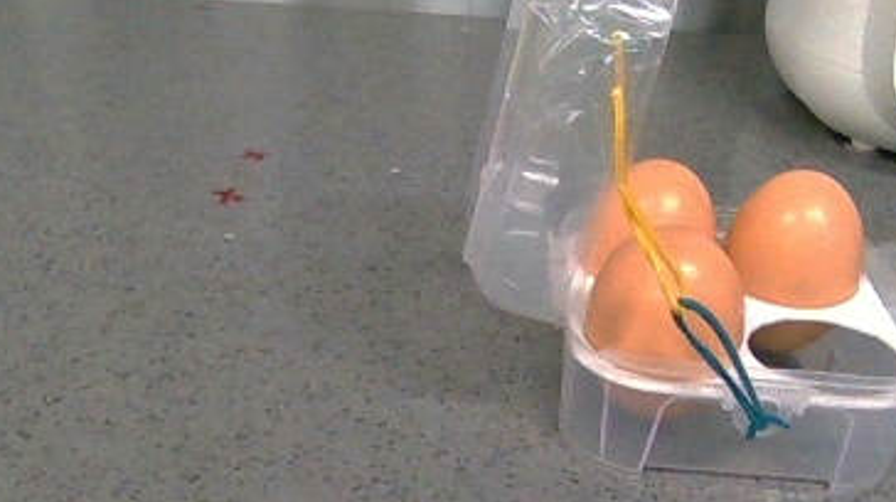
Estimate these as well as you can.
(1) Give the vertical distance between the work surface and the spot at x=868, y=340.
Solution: 0.027 metres
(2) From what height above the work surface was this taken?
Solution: 0.169 metres
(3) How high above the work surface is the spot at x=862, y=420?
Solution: 0.026 metres
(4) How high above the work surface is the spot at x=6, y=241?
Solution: 0.000 metres
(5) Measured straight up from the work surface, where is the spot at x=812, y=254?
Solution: 0.046 metres
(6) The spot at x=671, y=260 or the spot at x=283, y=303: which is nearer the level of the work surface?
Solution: the spot at x=283, y=303
